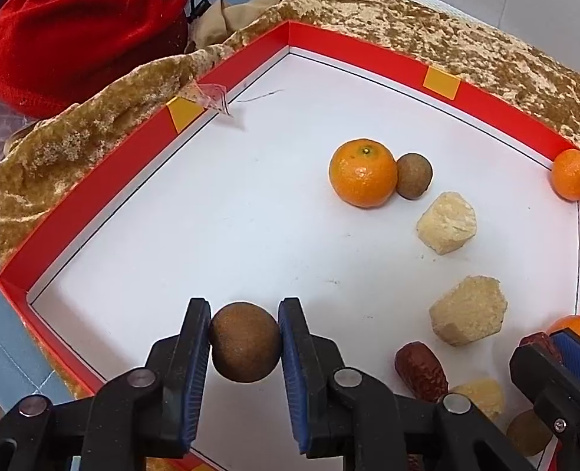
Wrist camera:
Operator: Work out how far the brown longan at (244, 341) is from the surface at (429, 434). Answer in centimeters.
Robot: roughly 5.9 cm
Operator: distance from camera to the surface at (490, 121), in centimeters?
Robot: roughly 22.2 cm
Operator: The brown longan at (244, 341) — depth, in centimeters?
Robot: roughly 10.4 cm
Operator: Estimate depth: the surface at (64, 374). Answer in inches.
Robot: roughly 5.0 in
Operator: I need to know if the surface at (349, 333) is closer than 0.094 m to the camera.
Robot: no
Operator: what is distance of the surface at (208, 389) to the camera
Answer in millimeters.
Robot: roughly 132 mm
